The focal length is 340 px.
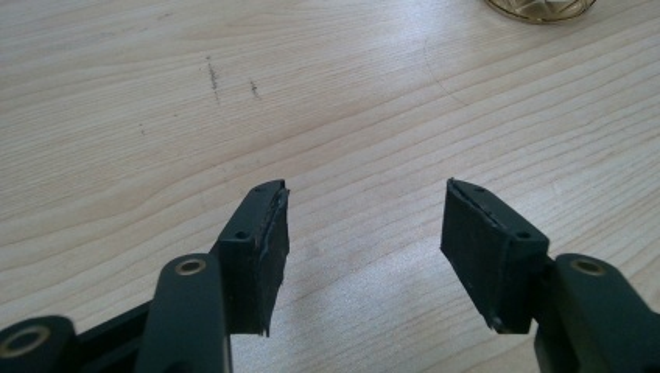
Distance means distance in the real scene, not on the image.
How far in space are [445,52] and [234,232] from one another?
0.174m

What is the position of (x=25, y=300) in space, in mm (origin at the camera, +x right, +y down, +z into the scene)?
(-126, 47, 139)

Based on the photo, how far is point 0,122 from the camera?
188 mm

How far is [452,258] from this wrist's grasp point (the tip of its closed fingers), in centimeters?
3.3

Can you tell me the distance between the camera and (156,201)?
0.158 m

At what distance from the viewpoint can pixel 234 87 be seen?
0.626ft

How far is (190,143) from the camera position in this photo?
17.3cm

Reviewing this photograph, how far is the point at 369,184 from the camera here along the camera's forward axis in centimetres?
15.7

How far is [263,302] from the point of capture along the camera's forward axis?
0.076m

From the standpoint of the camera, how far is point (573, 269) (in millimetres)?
64

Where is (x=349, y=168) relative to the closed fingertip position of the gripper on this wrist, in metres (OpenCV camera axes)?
(0.000, -0.016, 0.048)

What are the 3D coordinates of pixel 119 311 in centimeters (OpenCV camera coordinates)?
(-8.5, 5.0, 13.5)

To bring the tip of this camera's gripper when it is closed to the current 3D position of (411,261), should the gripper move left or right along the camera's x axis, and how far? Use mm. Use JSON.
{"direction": "right", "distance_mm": 24}

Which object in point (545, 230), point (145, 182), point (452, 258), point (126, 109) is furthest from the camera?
point (126, 109)

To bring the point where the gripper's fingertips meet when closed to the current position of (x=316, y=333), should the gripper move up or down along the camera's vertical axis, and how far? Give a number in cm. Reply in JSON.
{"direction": "down", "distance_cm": 4.8}

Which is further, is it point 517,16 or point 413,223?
point 517,16

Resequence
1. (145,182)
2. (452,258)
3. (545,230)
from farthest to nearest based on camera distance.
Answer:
(145,182) > (545,230) > (452,258)

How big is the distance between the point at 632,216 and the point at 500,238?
116mm

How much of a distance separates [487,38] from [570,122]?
0.070 metres

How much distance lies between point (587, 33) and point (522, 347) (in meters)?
0.186

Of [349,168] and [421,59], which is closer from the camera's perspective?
[349,168]

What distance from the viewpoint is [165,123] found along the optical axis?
0.593 feet

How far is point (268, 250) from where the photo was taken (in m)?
0.080

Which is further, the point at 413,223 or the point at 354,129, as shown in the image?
the point at 354,129

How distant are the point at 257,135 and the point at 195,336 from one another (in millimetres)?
132

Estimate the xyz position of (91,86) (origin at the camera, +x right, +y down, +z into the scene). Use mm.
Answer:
(-141, -60, 198)

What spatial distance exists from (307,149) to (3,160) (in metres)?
0.159
